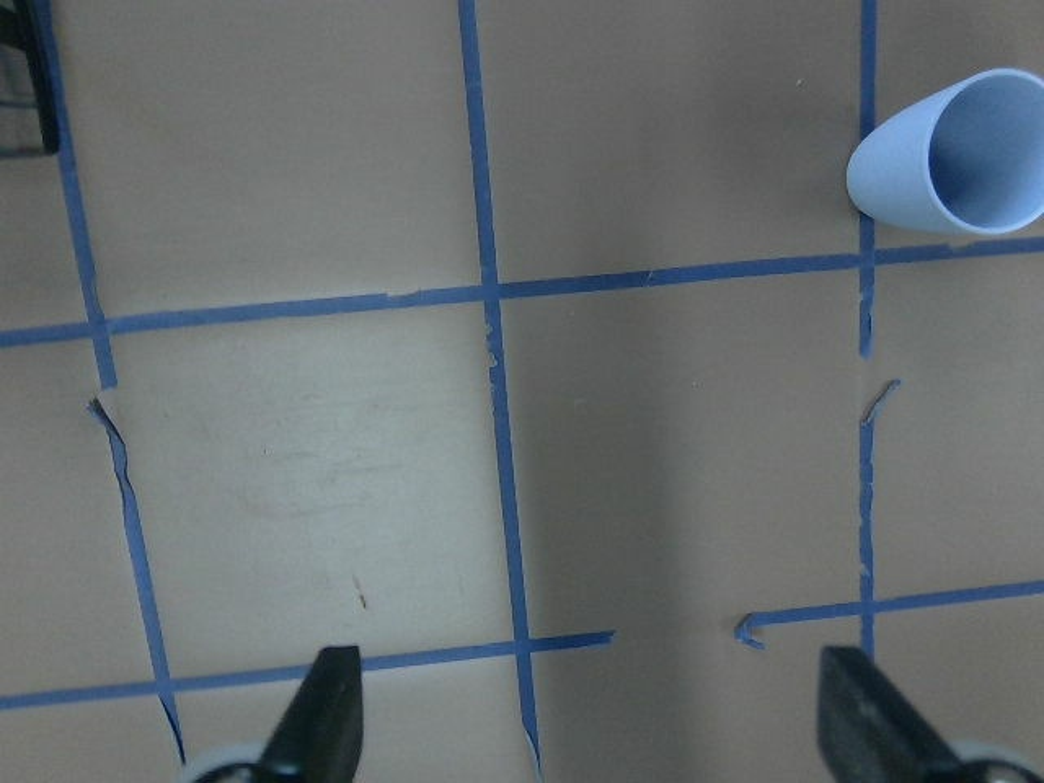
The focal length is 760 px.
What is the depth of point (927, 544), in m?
0.52
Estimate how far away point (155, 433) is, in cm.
47.6
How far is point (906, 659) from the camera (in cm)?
53.6
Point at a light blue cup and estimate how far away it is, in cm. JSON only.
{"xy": [955, 163], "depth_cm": 45.3}
